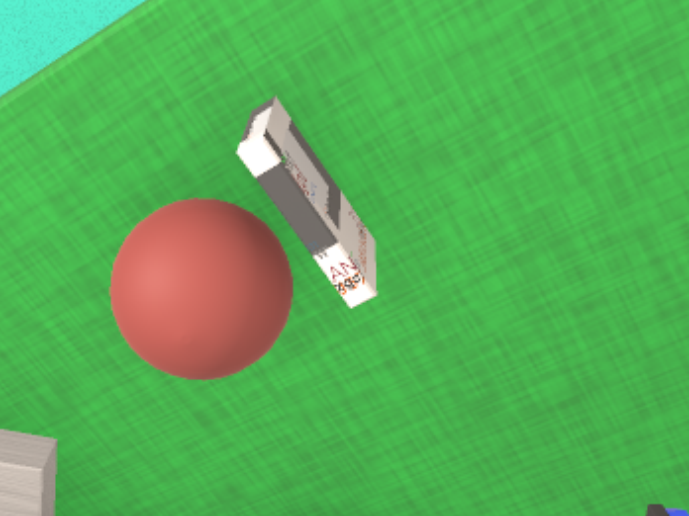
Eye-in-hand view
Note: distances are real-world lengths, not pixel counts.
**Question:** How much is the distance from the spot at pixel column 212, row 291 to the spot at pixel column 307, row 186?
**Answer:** 41 mm

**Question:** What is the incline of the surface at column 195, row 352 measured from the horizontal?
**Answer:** 12°

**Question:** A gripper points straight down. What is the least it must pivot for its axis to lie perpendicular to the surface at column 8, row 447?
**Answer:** 90°

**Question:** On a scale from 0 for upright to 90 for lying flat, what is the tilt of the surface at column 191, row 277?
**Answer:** 53°

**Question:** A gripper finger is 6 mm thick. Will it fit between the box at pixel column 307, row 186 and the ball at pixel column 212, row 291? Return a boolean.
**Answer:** true

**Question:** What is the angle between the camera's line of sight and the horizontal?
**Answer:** 62°

